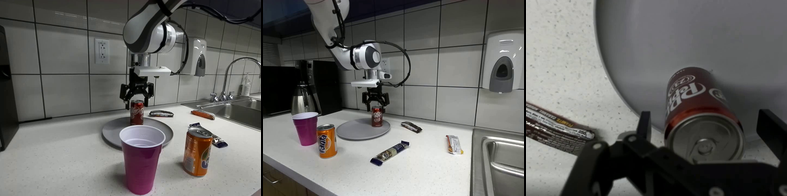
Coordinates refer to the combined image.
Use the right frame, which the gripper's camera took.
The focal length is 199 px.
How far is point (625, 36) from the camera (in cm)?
21.0
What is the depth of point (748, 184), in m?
0.084
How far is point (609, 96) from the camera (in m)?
0.237
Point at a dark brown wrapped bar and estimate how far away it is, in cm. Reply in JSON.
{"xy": [540, 123], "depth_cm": 22.5}
